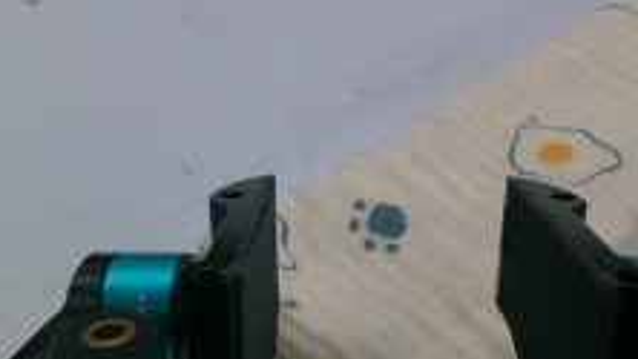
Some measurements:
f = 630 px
**Question:** Report the point-to-point distance between pixel 93,21 and pixel 67,357.
(a) 7.5 inches
(b) 12.4 inches
**Answer:** (a)

**Question:** Between pixel 607,205 and pixel 96,21, what's closest to the camera?
(a) pixel 607,205
(b) pixel 96,21
**Answer:** (a)

**Question:** Find the depth of pixel 222,248.
(a) 0.3 inches
(b) 3.1 inches
(c) 0.7 inches
(d) 1.4 inches
**Answer:** (b)

**Question:** Straight-line distance, pixel 64,50 to pixel 222,248?
(a) 6.6 inches
(b) 13.9 inches
**Answer:** (a)

**Question:** Please report the distance between the lens and pixel 67,357.
(a) 1.5 inches
(b) 2.5 inches
**Answer:** (b)

**Question:** Length of the straight line joining pixel 607,205 and pixel 148,78?
(a) 4.1 inches
(b) 5.9 inches
**Answer:** (b)

**Question:** Pixel 93,21: more than 22 inches from the lens or not?
(a) No
(b) Yes
**Answer:** (a)

